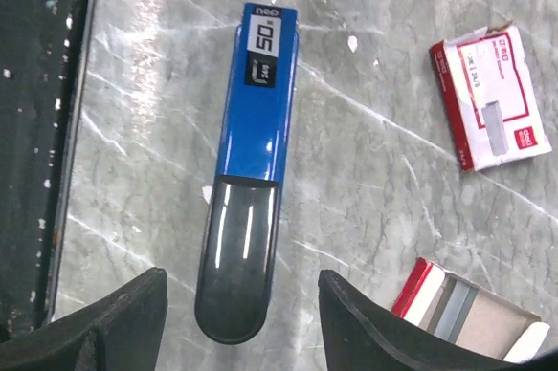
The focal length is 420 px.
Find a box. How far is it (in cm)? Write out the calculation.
Pixel: (480, 69)
Edge pixels: (471, 32), (507, 162)
Size in the image = sqrt((507 - 471)^2 + (162 - 32)^2) = 135 px
True size: about 6.5 cm
Depth = focal length * true size / size in the image = 420 * 6.5 / 135 = 20.2 cm
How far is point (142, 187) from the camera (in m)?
0.214
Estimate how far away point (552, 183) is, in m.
0.215
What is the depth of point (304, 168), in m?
0.214
